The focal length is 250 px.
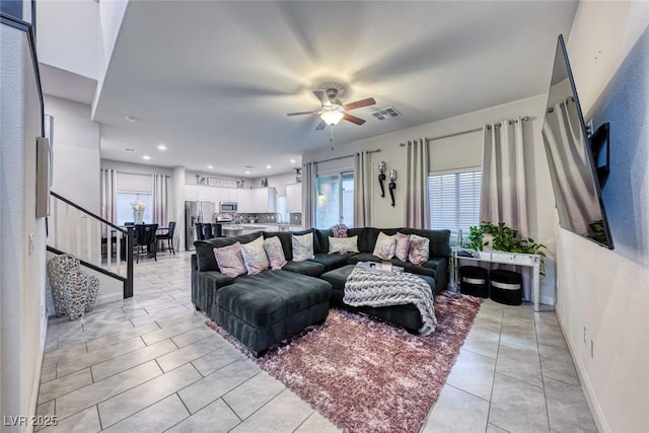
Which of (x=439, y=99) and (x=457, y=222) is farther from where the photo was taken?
(x=457, y=222)

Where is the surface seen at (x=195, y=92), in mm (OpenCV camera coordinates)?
(-1659, -1587, 3152)

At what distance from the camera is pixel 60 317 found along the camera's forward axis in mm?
2945

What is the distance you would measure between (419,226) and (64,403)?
4544 mm

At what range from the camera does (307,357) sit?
2104 mm

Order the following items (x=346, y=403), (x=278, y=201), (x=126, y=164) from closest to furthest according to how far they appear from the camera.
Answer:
(x=346, y=403) < (x=126, y=164) < (x=278, y=201)

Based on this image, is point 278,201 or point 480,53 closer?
point 480,53

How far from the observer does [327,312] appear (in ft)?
8.96

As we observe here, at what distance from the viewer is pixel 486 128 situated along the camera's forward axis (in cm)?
375

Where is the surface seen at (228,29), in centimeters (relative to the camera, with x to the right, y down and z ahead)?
(-82, -160, 210)

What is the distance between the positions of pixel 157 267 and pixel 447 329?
606cm

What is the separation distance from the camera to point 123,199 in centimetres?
727

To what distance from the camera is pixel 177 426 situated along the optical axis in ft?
4.76

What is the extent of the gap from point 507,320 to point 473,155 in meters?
2.47

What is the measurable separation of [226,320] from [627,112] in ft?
10.1

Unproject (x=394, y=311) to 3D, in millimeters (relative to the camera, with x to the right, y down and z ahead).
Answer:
(745, 1008, 2598)

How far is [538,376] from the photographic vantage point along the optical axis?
1.87m

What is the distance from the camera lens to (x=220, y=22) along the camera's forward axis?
2.03 m

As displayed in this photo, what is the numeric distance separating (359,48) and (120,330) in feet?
12.5

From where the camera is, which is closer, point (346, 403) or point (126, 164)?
point (346, 403)

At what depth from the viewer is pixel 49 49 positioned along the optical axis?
3035mm

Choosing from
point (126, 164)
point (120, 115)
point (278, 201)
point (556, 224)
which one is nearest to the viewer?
point (556, 224)

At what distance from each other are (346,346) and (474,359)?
1090 mm
